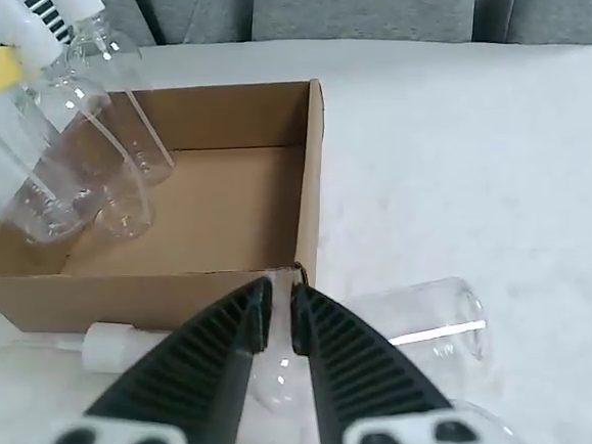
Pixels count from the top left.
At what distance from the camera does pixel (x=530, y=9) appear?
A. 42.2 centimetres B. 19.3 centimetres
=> A
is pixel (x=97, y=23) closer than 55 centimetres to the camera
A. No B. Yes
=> B
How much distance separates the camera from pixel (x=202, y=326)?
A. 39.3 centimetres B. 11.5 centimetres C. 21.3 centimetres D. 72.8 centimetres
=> B
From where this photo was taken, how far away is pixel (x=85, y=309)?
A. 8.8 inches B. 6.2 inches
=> A
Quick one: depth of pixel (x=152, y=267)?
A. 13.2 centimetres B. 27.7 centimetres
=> B
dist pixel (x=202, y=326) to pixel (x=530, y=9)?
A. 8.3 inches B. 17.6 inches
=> B
